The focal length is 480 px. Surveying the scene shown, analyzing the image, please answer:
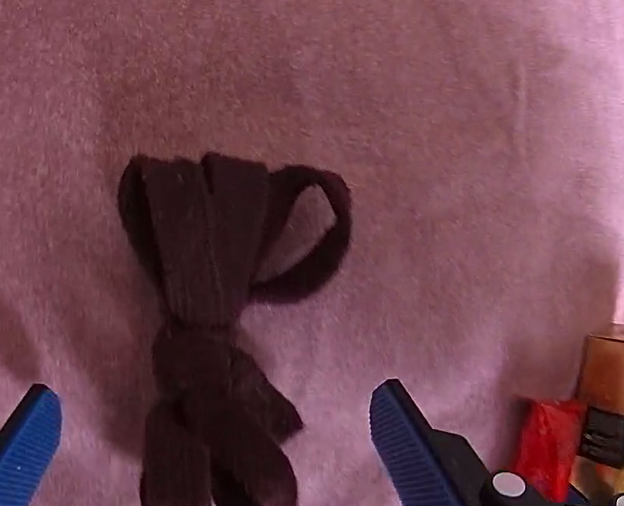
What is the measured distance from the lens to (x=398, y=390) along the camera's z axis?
0.354 ft

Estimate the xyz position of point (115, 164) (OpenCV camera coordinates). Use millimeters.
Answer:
(-48, -23, 109)

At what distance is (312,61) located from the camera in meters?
0.129

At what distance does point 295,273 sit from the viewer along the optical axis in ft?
0.406

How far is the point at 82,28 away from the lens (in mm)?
102

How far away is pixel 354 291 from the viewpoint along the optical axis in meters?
0.139

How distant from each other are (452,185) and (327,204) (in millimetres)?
48

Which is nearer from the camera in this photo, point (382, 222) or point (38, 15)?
point (38, 15)

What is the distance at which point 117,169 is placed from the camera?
110mm

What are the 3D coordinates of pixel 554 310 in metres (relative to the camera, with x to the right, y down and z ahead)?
(0.105, 0.023, 0.183)

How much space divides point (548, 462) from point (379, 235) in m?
0.126

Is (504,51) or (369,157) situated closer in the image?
(369,157)

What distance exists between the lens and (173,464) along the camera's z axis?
0.093 metres

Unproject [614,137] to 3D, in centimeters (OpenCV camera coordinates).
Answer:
(15.7, -5.8, 20.1)

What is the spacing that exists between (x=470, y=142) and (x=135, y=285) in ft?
0.388

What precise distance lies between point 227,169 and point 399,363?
8.5 centimetres

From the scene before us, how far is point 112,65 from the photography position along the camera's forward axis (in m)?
0.106

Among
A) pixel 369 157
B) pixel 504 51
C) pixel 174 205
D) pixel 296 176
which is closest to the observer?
pixel 174 205

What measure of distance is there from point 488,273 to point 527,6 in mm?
116

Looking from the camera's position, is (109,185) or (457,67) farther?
(457,67)

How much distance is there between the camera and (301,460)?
13.6 centimetres

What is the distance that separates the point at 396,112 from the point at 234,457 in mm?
108

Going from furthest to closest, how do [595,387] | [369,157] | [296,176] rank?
[595,387] → [369,157] → [296,176]
